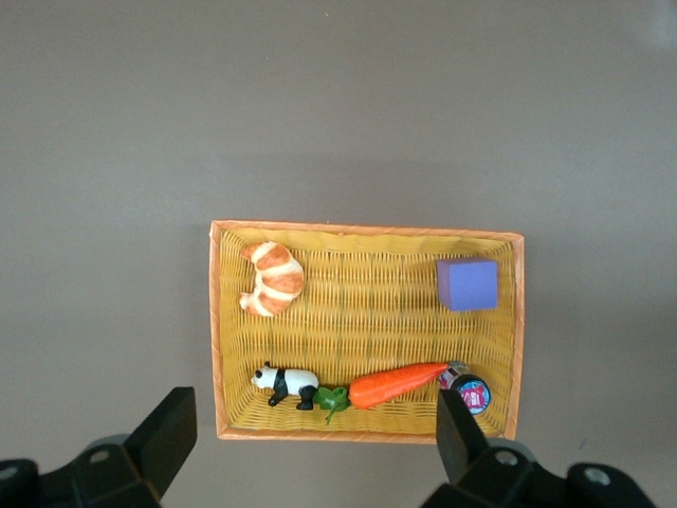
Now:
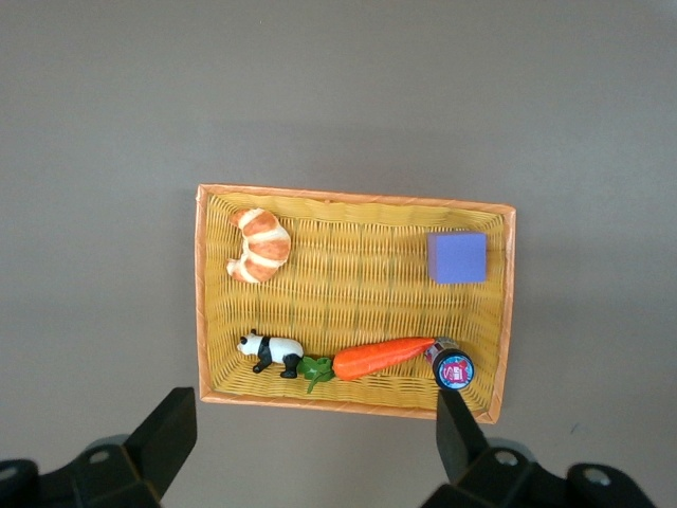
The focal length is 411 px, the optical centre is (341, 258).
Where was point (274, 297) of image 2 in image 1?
[287, 329]
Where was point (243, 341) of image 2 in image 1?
[258, 374]
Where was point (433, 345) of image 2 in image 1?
[446, 370]
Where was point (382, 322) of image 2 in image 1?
[395, 349]
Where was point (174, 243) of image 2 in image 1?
[183, 278]
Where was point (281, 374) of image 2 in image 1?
[297, 405]
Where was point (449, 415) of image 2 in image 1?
on the gripper
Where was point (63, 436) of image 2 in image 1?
hidden
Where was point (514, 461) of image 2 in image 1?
on the gripper
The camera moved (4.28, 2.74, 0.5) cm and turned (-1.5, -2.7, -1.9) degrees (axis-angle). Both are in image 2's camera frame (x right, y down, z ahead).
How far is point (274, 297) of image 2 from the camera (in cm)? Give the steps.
Same point in image 1: (287, 329)
Lens distortion: small
Corrected for the turn = (287, 329) rotated by (1.5, 2.7, 1.9) degrees = (305, 316)
Disparity in x = 305 − 274 = 31 px
Pixels from centre = 305 − 341 = -36 px
Depth = (focal length × move right − pixels from centre × move ahead) ÷ disparity = (411 × 4.28 − (-36) × 0.5) ÷ 31 = (1759.08 − (-18)) ÷ 31 = 1777.08 ÷ 31 = 57.3 cm
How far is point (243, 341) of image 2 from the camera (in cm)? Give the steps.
Same point in image 1: (258, 374)
Lens distortion: small
Corrected for the turn = (258, 374) rotated by (1.5, 2.7, 1.9) degrees = (275, 359)
Disparity in x = 275 − 243 = 32 px
Pixels from centre = 275 − 341 = -66 px
Depth = (focal length × move right − pixels from centre × move ahead) ÷ disparity = (411 × 4.28 − (-66) × 0.5) ÷ 32 = (1759.08 − (-33)) ÷ 32 = 1792.08 ÷ 32 = 56.0 cm
